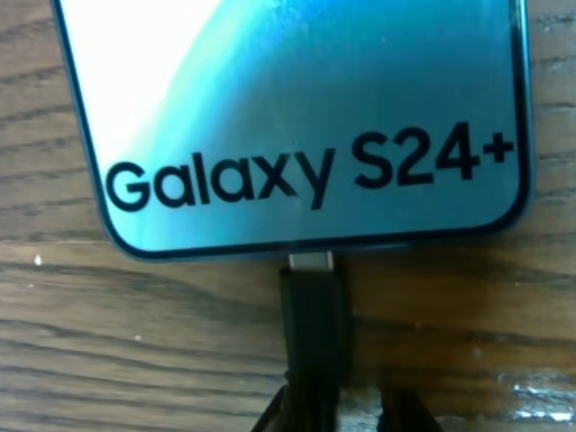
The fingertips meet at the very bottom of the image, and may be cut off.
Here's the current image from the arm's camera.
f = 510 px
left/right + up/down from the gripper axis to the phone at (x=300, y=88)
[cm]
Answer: 1 cm to the left, then 6 cm up
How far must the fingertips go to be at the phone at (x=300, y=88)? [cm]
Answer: 6 cm
